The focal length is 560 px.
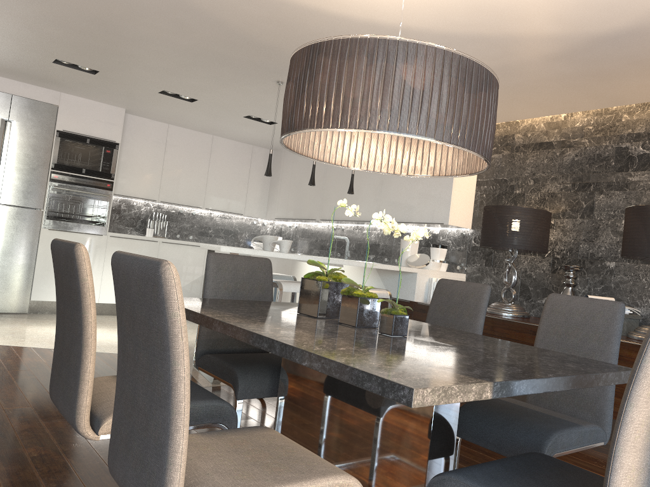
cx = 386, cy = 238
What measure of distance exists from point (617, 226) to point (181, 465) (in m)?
4.25

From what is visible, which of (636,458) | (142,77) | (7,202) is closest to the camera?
(636,458)

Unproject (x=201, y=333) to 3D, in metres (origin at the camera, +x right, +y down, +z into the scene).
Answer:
(-0.91, 0.47, 2.75)

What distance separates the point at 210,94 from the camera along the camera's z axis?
562 cm

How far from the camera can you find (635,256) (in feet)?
14.0

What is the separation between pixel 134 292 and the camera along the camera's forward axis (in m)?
1.20

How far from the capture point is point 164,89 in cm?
565

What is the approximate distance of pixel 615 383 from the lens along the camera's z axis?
5.63ft

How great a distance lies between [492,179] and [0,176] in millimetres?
5205

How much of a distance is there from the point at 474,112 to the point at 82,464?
2.19 meters

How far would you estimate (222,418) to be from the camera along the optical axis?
188 centimetres

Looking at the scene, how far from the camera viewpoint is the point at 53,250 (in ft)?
5.97

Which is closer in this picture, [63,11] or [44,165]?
[63,11]

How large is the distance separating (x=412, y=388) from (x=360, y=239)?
5964 millimetres

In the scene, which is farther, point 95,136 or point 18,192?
point 95,136

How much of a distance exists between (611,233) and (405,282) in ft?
6.24

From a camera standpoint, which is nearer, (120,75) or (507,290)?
(507,290)

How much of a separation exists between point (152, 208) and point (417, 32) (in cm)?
529

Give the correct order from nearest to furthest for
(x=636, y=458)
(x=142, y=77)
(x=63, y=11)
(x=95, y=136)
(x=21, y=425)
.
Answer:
(x=636, y=458) < (x=21, y=425) < (x=63, y=11) < (x=142, y=77) < (x=95, y=136)

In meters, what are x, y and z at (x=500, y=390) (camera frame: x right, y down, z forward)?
(0.27, 0.36, 1.34)

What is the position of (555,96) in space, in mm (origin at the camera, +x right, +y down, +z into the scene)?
(1351, -1137, 4469)

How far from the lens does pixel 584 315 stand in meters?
2.41

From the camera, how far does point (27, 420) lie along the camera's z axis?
2.86m
